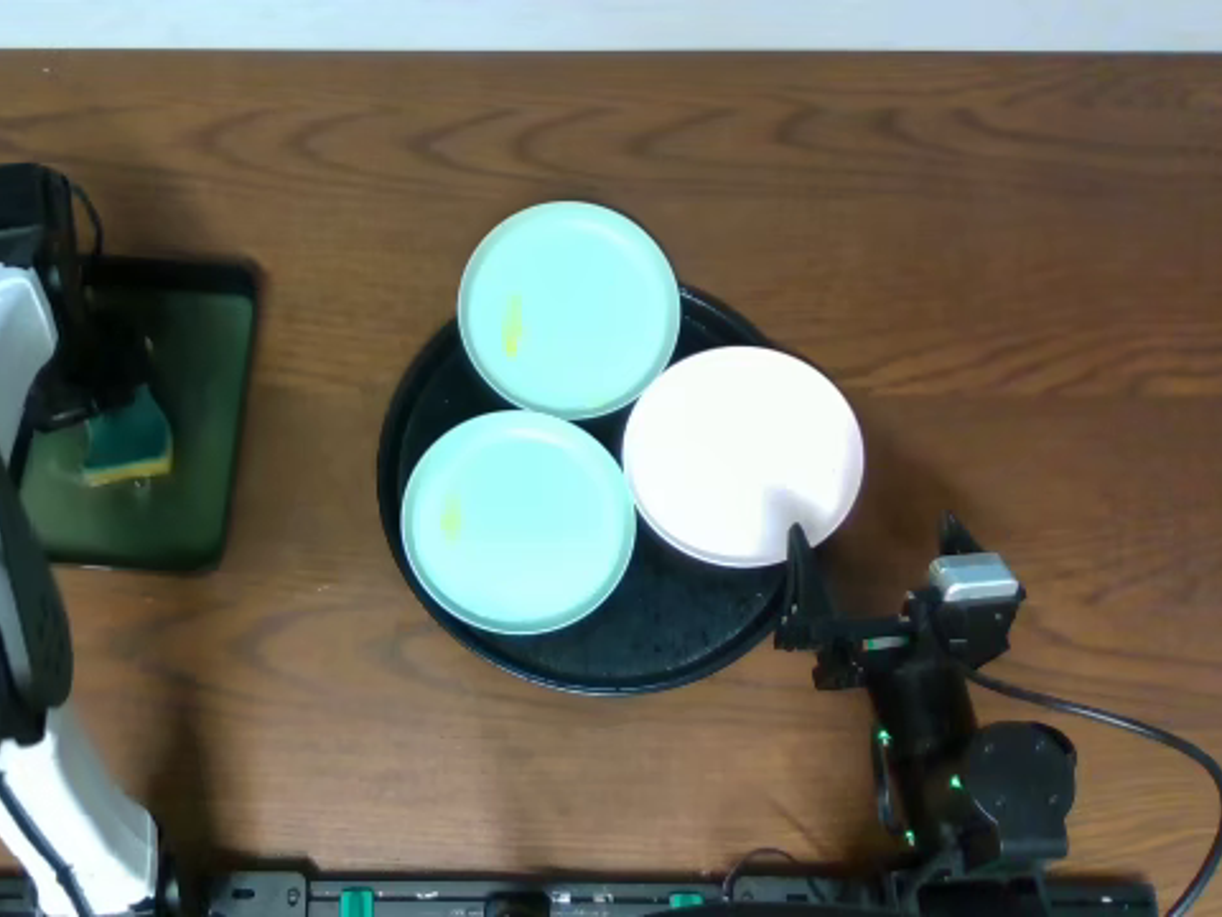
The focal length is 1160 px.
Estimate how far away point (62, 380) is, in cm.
78.9
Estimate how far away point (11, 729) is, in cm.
52.0
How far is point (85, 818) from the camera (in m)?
0.605
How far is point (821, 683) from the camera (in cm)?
73.0
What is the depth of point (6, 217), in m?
0.729
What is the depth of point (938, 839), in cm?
65.2
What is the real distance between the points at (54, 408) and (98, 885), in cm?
34.2
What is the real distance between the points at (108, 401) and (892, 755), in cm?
58.0
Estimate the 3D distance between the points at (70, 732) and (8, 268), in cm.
25.3
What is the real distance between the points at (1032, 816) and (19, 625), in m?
0.494
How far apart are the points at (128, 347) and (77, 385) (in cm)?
5.5
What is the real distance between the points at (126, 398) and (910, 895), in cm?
60.6
